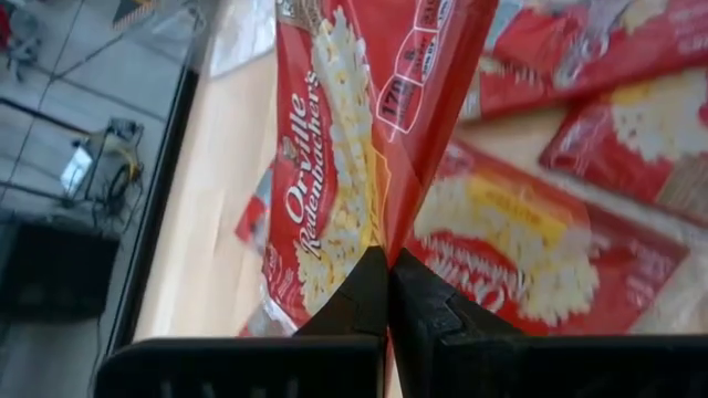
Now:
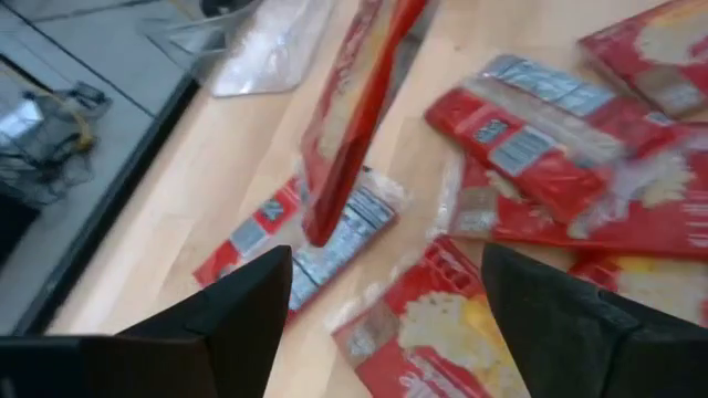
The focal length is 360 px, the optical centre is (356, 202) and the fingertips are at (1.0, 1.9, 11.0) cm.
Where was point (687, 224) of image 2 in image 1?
[675, 33]
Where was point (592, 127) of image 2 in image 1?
out of view
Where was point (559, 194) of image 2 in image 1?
[536, 49]
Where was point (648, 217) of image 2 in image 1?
[631, 40]
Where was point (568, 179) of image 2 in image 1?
[542, 32]
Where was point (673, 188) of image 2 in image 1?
[652, 2]
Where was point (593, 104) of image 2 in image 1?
out of view
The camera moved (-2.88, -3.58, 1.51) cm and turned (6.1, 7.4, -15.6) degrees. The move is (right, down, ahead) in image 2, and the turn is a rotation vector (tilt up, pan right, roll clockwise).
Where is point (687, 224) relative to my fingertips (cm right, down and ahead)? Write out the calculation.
Same point in image 1: (675, 33)
Lens distortion: small
Without the rotation = (675, 33) rotated by (-6.1, -7.4, 15.6) degrees = (617, 164)
Shift in x = 617 - 687 = -70 px
Pixels from centre = 617 - 356 = 261 px
Depth = (focal length · move right - pixels from centre · move ahead) / shift = (360 · (-2.88) - 261 · 1.51) / (-70) = (-1036.8 - 394.11) / (-70) = -1430.91 / (-70) = 20.4 cm
Right of the camera ≈ 19.0 cm
Down from the camera ≈ 1.3 cm
From the fingertips = (right, down, depth) - fingertips = (19.0, 1.3, 20.4) - (1.0, 1.9, 11.0) = (18.0, -0.6, 9.4) cm
Between the fingers? no
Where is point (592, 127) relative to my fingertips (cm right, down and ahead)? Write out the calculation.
Same point in image 1: out of view, so can't triangulate
Estimated depth ≈ 24.2 cm
Right of the camera ≈ 16.1 cm
Down from the camera ≈ -5.1 cm
From the fingertips = (right, down, depth) - fingertips = (16.1, -5.1, 24.2) - (1.0, 1.9, 11.0) = (15.1, -7.0, 13.2) cm
Between the fingers? no
